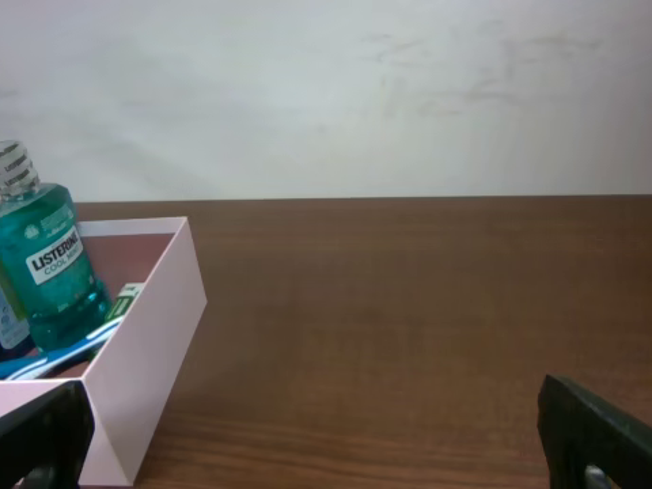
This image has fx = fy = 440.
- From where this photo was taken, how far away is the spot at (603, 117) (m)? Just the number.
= 0.551
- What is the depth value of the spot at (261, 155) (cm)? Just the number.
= 62.0
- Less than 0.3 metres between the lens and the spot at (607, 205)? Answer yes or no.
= no
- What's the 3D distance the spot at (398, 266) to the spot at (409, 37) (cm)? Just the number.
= 27.9
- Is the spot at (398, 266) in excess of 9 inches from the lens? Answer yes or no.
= yes
